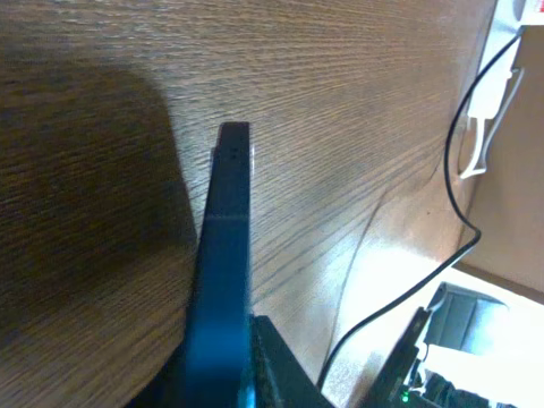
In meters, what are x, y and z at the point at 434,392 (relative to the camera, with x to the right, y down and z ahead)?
(0.238, 0.278, 0.559)

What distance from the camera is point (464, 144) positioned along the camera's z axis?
50.9 cm

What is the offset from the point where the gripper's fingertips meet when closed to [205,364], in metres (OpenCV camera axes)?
(-0.001, -0.009, -0.039)

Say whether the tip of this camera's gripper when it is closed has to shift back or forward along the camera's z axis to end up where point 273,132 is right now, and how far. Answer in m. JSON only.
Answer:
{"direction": "forward", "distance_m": 0.046}

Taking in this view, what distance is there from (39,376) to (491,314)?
296.1 cm

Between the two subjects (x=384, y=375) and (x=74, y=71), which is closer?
(x=74, y=71)

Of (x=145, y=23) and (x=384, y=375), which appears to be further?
(x=384, y=375)

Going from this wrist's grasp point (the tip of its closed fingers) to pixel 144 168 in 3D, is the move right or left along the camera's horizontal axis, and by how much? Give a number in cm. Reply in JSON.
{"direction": "left", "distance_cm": 2.5}

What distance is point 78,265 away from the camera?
0.289 feet

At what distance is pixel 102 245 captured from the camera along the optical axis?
9.2 centimetres

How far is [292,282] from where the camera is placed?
193 mm

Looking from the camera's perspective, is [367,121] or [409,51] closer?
[367,121]

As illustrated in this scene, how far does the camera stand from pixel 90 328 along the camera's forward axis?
0.096 meters

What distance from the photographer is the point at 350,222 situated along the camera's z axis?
237mm

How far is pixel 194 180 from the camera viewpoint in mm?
113

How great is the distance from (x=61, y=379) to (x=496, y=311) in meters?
2.963

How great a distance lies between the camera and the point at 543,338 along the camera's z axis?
257.2 centimetres

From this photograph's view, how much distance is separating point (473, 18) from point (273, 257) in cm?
32.2

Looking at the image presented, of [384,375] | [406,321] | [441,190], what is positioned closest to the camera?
[441,190]

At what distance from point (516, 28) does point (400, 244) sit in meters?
0.270

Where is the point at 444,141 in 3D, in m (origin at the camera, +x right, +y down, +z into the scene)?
(0.181, -0.066, 0.403)

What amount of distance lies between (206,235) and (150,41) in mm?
52

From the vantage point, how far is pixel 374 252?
30.3cm

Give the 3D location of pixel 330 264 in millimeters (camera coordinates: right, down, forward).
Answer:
(35, 37, 230)

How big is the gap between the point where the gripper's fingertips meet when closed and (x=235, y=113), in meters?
0.069

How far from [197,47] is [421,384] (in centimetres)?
59.3

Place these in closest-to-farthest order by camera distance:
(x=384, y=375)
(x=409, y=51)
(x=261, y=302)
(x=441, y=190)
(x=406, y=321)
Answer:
(x=261, y=302) < (x=409, y=51) < (x=441, y=190) < (x=384, y=375) < (x=406, y=321)
